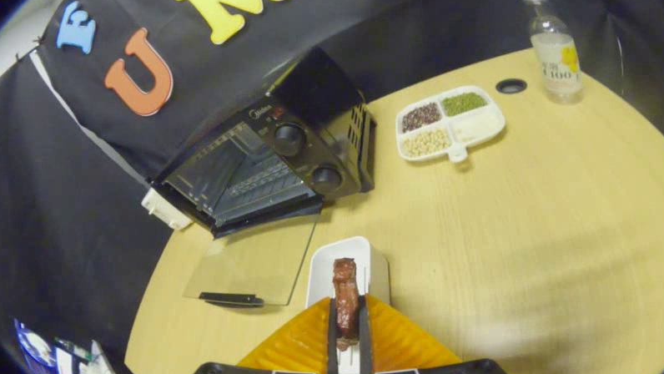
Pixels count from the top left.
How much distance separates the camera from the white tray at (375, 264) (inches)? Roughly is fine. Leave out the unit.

9

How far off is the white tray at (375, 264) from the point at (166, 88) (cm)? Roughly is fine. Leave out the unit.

84

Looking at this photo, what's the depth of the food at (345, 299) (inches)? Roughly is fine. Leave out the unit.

5

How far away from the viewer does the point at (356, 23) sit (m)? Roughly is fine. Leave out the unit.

0.51

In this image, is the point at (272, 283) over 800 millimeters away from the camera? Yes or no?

No

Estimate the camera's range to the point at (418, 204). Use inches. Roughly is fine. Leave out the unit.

12

